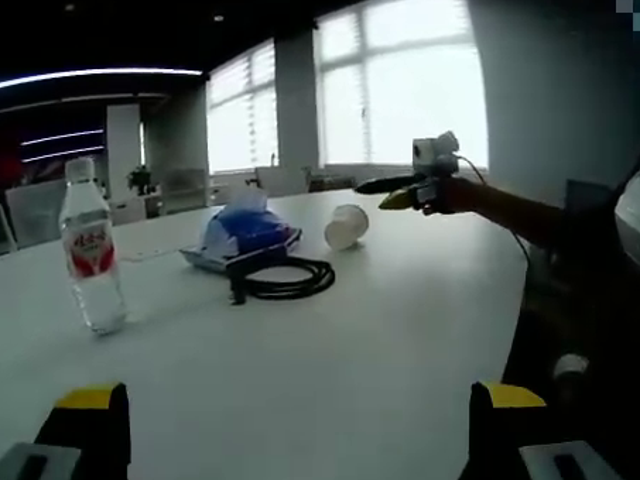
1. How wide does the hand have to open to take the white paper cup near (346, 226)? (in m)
0.091 metres
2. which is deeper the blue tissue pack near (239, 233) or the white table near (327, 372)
the blue tissue pack
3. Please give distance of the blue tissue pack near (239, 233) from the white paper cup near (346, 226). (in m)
0.184 metres
